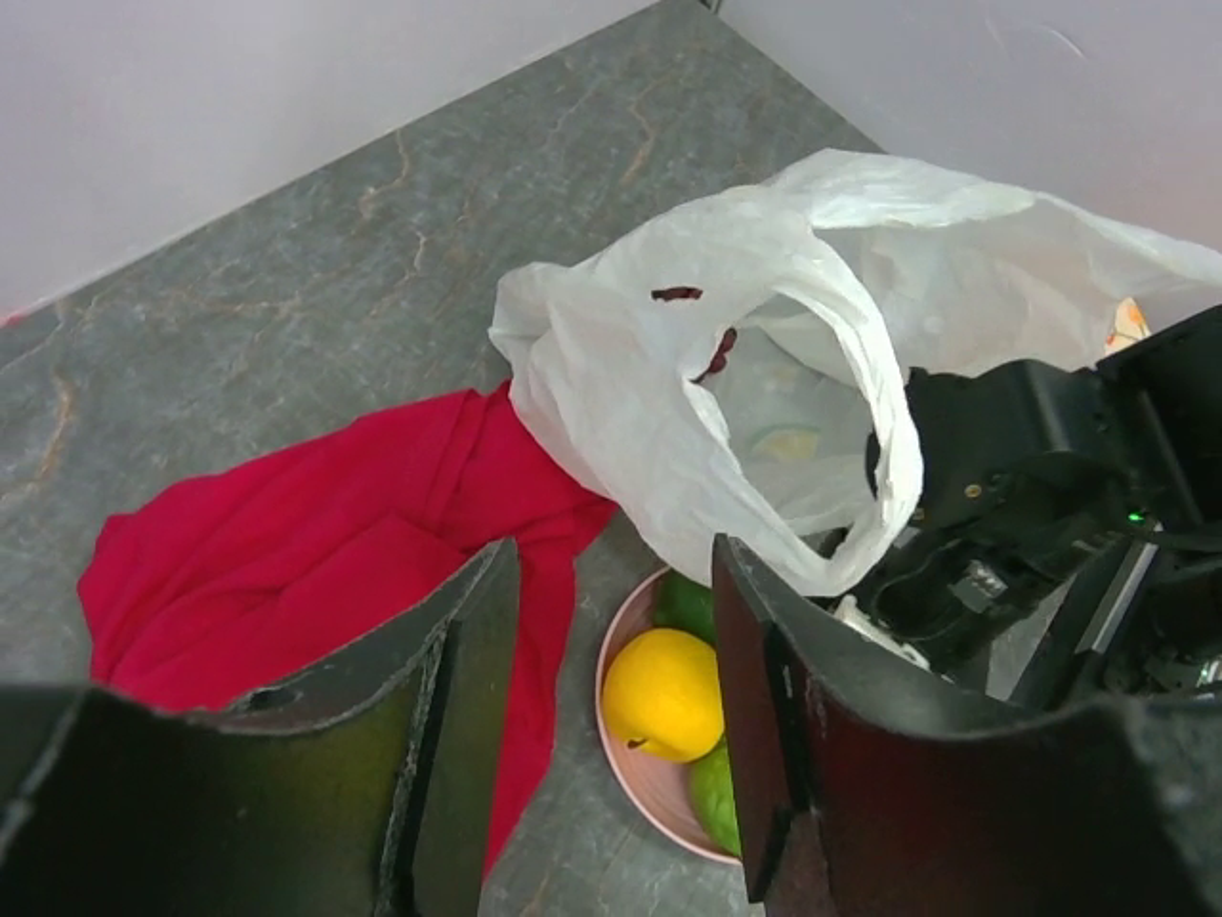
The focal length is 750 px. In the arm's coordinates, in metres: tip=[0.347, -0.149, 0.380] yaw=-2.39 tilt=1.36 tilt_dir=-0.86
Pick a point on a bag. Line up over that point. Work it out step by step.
Bag: at (669, 384)
Where the gripper would land: (511, 756)
Error right in the image ≈ 0.051 m
Error up in the image ≈ 0.137 m
Image right, in the arm's axes = (cos(yaw), sin(yaw)) = (cos(-2.39), sin(-2.39)) = (-0.731, -0.683)
Image up, in the arm's axes = (-sin(yaw), cos(yaw)) = (0.683, -0.731)
Move = error right * image right + error up * image up = 0.051 * (-0.731, -0.683) + 0.137 * (0.683, -0.731) = (0.056, -0.135) m
Target = tip + move = (0.347, -0.149) + (0.056, -0.135) = (0.403, -0.284) m
Length of the move = sqrt(0.056^2 + (-0.135)^2) = 0.146 m
Lined up to begin with (within 0.02 m)? 0.146 >= 0.02, so no
